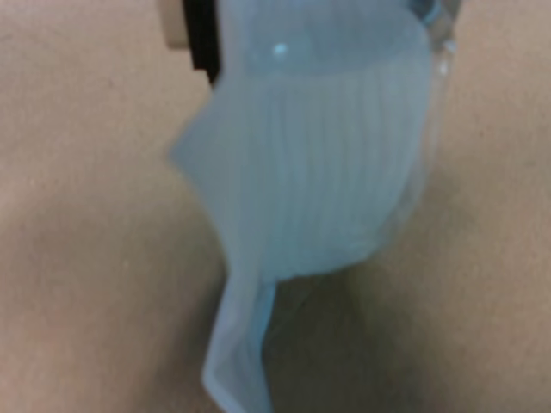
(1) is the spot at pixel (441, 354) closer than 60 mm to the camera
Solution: nope
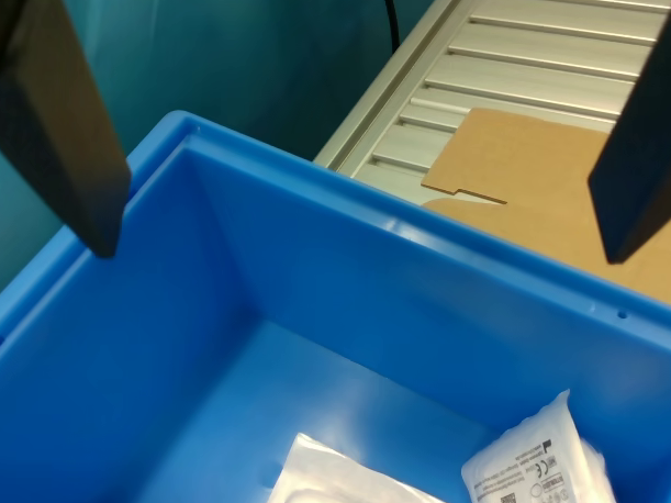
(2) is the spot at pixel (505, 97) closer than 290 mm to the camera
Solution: nope
